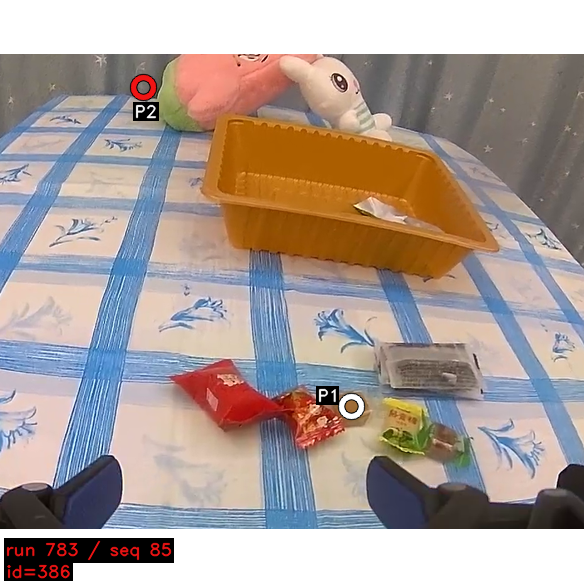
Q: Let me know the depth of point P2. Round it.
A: About 81 cm.
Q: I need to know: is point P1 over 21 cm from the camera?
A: Yes.
